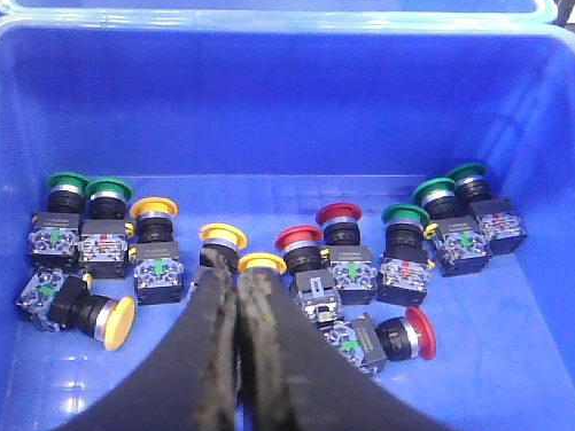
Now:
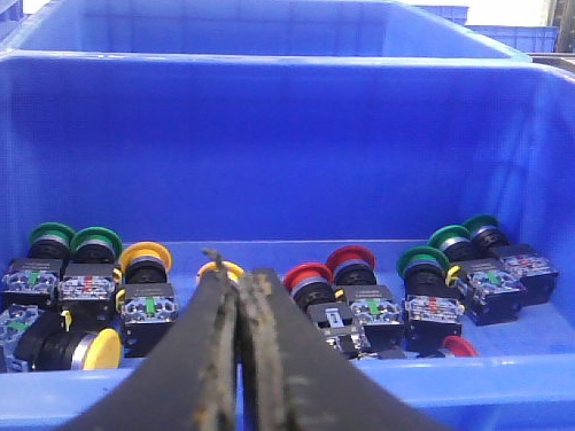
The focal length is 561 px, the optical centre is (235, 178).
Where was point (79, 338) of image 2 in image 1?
[101, 306]
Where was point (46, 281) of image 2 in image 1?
[66, 238]
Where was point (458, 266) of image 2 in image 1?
[436, 224]
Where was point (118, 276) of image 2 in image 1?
[130, 229]
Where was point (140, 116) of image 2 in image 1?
[144, 77]
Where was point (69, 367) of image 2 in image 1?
[93, 329]
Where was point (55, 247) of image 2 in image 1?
[72, 198]
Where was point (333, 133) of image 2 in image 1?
[337, 92]
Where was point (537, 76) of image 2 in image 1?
[555, 45]
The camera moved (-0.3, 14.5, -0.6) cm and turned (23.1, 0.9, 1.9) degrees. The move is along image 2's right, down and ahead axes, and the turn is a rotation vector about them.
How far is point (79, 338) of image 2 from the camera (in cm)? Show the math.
Match in image 1: (101, 306)
Lens distortion: small
Corrected for the turn = (101, 306) rotated by (-23.1, -0.9, -1.9) degrees = (72, 592)
Shift in y = 592 - 338 = 254 px
Pixels from centre = 592 - 178 = 414 px
Depth = (focal length * move down - pixels from centre * move ahead) / shift = (561 * 14.5 - 414 * (-0.6)) / 254 = (8134.5 - (-248.4)) / 254 = 8382.9 / 254 = 33.0 cm
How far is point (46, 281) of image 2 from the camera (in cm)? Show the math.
Match in image 1: (66, 238)
Lens distortion: small
Corrected for the turn = (66, 238) rotated by (-23.1, -0.9, -1.9) degrees = (38, 500)
Shift in y = 500 - 281 = 219 px
Pixels from centre = 500 - 178 = 322 px
Depth = (focal length * move down - pixels from centre * move ahead) / shift = (561 * 14.5 - 322 * (-0.6)) / 219 = (8134.5 - (-193.2)) / 219 = 8327.7 / 219 = 38.0 cm
